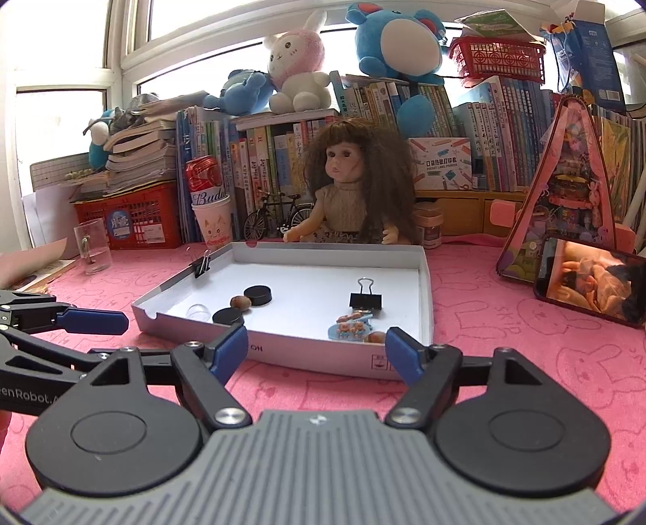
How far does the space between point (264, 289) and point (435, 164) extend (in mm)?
374

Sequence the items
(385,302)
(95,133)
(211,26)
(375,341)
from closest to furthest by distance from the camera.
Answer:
(375,341) < (385,302) < (95,133) < (211,26)

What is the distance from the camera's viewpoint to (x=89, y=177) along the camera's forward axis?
0.565 metres

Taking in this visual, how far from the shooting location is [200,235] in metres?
0.630

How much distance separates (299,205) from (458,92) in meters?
0.445

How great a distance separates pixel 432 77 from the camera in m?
0.531

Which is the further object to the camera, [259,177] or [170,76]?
[170,76]

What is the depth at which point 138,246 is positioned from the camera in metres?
0.648

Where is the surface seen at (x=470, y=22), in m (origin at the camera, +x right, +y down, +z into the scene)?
(0.268, -0.414, 0.359)

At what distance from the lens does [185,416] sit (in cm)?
5.2

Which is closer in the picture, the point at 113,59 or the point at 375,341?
the point at 375,341

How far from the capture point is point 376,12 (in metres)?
0.477

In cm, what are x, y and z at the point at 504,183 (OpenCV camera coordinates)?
(35.6, -14.1, 48.8)

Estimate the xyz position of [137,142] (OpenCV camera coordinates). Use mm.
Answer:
(-407, -257, 550)

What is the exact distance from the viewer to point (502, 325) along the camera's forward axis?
10.35 inches

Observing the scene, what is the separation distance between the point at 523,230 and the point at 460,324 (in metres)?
0.160

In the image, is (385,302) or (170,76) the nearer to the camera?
(385,302)

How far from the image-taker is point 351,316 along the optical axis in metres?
0.286

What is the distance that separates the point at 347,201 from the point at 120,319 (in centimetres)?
37.0

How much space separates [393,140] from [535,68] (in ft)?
1.301

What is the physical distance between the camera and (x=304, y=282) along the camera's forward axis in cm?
39.8

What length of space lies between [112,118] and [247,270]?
63.5 cm

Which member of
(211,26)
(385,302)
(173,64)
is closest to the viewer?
(385,302)
